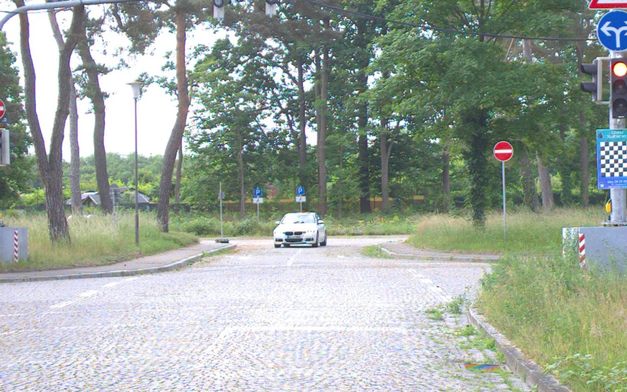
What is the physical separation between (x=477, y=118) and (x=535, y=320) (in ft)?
120

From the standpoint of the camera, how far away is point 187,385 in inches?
540

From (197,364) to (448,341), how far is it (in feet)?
13.3

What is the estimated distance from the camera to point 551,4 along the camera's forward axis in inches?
2155

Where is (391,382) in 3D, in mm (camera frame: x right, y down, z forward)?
(677, 1602, 14192)

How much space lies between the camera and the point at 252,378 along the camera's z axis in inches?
557

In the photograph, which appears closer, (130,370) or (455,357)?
(130,370)

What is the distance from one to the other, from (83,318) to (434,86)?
32.1m

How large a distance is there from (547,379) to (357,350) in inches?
125

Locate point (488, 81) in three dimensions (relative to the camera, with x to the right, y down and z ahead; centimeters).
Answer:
(549, -354, 5137)

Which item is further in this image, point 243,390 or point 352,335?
point 352,335

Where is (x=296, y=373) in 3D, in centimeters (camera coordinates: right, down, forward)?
(-15, 158, 1470)

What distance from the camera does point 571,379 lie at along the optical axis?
45.8 ft

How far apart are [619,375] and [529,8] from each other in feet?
141

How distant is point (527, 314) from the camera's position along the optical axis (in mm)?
18873

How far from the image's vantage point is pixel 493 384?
48.7 feet

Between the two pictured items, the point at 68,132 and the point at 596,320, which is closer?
the point at 596,320

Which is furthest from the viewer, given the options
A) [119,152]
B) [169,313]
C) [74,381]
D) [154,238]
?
[119,152]

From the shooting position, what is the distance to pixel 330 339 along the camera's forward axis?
61.2 ft

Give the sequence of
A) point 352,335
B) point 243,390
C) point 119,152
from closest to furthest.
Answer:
1. point 243,390
2. point 352,335
3. point 119,152

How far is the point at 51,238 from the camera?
47.9 meters

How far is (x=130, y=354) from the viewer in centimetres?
1689

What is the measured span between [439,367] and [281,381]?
2.23 metres
